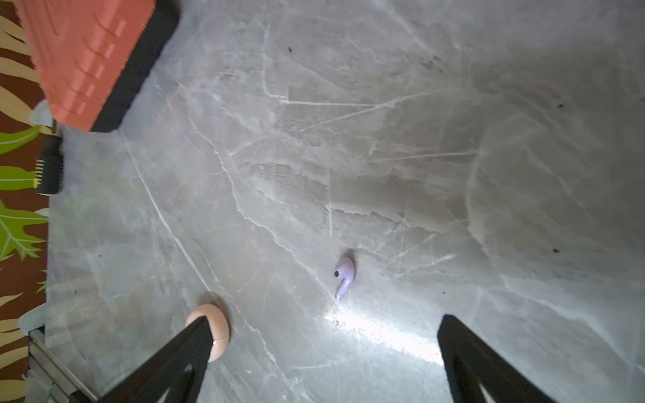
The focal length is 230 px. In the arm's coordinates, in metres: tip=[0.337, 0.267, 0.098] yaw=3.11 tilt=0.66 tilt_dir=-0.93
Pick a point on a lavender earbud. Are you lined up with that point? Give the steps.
Lavender earbud: at (346, 272)
Where the gripper would land, going straight down: (370, 278)
Gap right in the image ~ -0.014 m
Gap up in the image ~ 0.006 m
Image right, in the arm's axes = (cos(yaw), sin(yaw)) = (cos(3.11), sin(3.11)) = (-1.000, 0.032)
Image up, in the arm's axes = (-sin(yaw), cos(yaw)) = (-0.032, -1.000)
Move = gap right * image right + gap up * image up = -0.014 * (-1.000, 0.032) + 0.006 * (-0.032, -1.000) = (0.014, -0.006) m
New position = tip + move = (0.337, 0.267) + (0.014, -0.006) = (0.351, 0.261) m
Length of the move = sqrt(0.014**2 + (-0.006)**2) = 0.015 m
Lined up (within 0.02 m)? 0.015 < 0.02, so yes
